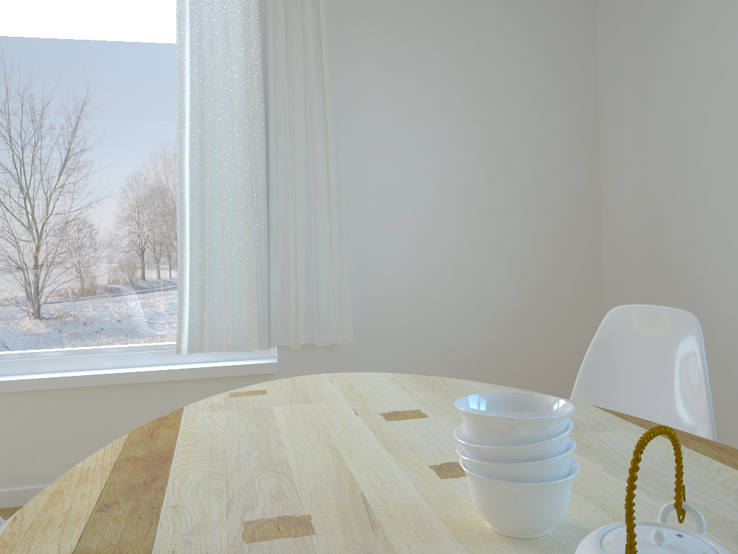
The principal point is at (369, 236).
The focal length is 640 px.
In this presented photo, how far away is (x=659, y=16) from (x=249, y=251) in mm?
2116

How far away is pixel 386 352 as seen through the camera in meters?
3.07

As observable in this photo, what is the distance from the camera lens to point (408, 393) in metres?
1.53

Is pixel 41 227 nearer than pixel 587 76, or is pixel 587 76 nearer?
pixel 41 227

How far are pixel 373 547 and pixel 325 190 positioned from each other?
2.26m

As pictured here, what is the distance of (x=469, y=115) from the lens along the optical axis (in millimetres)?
3177

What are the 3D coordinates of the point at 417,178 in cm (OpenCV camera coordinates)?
(24, -28, 312)

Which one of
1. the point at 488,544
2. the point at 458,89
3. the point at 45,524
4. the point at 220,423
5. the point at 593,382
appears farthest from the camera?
the point at 458,89

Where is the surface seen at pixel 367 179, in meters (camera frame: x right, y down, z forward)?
(-0.01, -0.27, 3.06)

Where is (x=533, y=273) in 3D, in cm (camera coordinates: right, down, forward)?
(84, 19, 325)

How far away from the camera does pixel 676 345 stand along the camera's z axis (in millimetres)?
1663

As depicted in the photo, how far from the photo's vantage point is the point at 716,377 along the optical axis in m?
2.59

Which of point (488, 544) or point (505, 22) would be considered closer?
point (488, 544)

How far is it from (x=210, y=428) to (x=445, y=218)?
80.3 inches

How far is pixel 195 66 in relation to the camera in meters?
2.83

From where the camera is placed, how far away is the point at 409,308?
3101mm

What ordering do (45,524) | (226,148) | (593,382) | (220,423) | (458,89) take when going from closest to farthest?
(45,524) < (220,423) < (593,382) < (226,148) < (458,89)

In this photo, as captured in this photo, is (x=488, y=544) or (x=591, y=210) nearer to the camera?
(x=488, y=544)

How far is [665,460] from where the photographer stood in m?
1.05

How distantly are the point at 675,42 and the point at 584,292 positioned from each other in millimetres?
1276

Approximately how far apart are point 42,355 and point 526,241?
2.33 meters

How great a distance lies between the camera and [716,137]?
2.55 m

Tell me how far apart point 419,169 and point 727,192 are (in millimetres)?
1321
